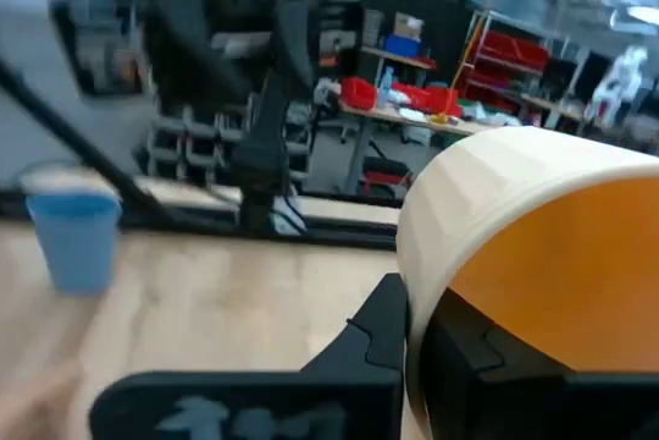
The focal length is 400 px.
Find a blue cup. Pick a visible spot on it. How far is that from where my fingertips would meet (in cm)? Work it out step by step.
Where the fingertips would meet: at (407, 288), depth ≈ 10.9 cm
Blue cup: at (72, 230), depth ≈ 40.3 cm
Forward = object depth − fingertip depth = 40.3 − 10.9 = 29.4 cm
Right of the fingertips ≈ -31.7 cm
Down from the fingertips ≈ -1.0 cm
Straight-line distance = √(forward² + right² + down²) = √(29.4² + (-31.7)² + (-1.0)²) = 43.2 cm
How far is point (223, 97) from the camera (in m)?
0.200
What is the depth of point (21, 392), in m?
0.281
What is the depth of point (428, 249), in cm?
9.1
